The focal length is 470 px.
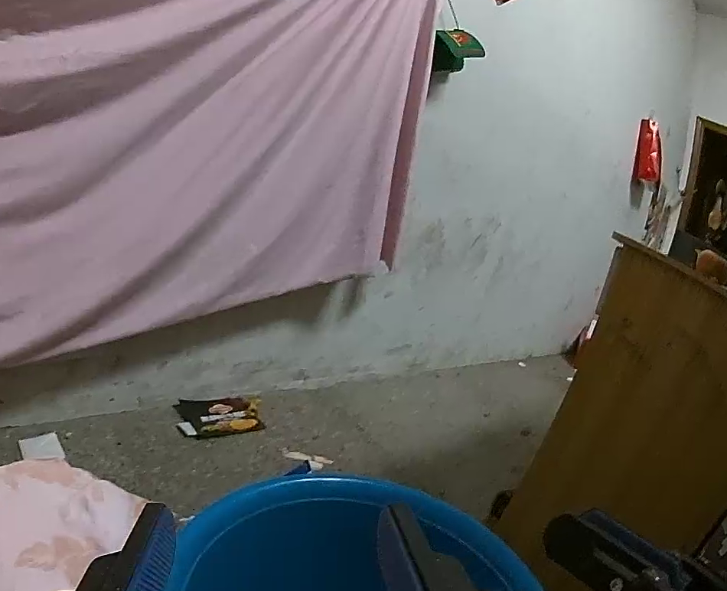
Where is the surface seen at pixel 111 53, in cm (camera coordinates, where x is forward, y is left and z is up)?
(71.3, 43.3, 48.6)

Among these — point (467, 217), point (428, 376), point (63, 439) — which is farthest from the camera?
point (428, 376)

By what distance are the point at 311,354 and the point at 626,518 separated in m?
0.95

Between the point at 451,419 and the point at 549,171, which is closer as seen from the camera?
the point at 451,419

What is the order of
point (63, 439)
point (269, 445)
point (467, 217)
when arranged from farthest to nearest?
point (467, 217) > point (269, 445) > point (63, 439)

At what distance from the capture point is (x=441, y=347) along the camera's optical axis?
173.4 centimetres

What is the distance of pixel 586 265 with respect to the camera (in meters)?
2.29

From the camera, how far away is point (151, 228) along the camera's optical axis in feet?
2.83

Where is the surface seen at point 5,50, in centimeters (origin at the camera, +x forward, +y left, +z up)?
(58.2, 58.9, 49.3)

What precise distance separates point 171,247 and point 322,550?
725mm

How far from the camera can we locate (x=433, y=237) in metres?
1.49

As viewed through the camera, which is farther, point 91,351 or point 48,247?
point 91,351

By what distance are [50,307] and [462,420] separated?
48.04 inches

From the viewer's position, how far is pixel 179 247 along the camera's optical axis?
90.5 cm

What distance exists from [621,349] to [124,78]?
1.02 metres

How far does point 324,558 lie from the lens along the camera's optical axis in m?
0.34

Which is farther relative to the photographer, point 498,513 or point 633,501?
point 498,513

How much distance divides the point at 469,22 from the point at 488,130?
1.223 feet

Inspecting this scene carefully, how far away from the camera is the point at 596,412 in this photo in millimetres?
763

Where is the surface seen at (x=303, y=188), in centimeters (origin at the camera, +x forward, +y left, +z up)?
(105.2, 12.9, 24.6)

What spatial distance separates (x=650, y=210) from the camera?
2736 millimetres

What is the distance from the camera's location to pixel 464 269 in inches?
64.79

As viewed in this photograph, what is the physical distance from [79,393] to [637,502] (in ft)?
3.93
